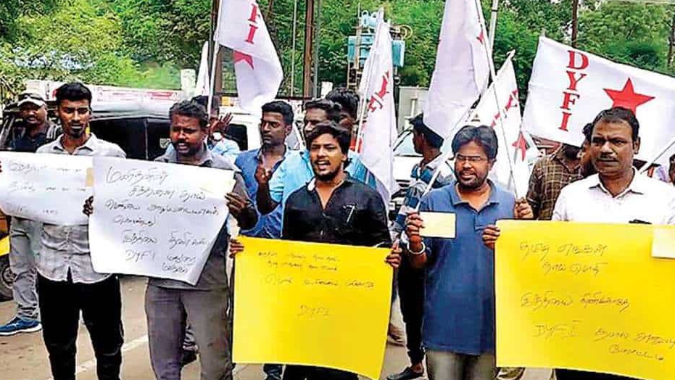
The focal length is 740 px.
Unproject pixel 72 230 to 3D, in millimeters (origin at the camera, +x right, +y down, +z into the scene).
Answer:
(-1397, 218, 3976)

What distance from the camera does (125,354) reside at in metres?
5.72

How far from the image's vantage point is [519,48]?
2962cm

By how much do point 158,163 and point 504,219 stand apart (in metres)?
1.68

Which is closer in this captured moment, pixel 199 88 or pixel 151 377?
pixel 151 377

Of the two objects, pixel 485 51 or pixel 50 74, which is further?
pixel 50 74

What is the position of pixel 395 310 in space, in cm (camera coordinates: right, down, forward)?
(55, 114, 695)

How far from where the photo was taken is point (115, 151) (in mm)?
4184

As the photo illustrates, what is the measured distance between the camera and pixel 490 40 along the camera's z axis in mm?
4528

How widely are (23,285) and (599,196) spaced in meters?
4.71

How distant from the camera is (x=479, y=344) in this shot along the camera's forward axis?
3.24 metres

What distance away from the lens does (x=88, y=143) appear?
163 inches

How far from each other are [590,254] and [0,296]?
5876mm

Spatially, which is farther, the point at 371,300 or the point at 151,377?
the point at 151,377

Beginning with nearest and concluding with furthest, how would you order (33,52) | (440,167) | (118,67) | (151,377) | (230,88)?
(440,167) < (151,377) < (33,52) < (118,67) < (230,88)

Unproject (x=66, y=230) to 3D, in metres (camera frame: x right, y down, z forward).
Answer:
(-1.43, 0.21, 3.97)

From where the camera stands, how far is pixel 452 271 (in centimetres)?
326

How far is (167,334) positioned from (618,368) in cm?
225

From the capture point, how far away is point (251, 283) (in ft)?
11.2

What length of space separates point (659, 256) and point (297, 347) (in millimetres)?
1610

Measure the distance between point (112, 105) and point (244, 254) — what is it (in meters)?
5.78

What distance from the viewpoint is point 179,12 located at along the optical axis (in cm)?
2687

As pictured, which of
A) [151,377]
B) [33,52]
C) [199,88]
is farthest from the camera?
[33,52]
